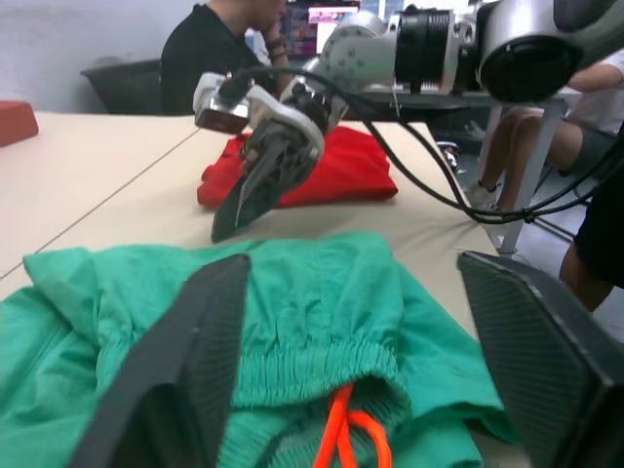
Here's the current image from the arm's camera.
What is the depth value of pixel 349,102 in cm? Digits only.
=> 35.3
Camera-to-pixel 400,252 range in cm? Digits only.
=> 32.9
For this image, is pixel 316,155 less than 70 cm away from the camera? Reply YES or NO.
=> YES
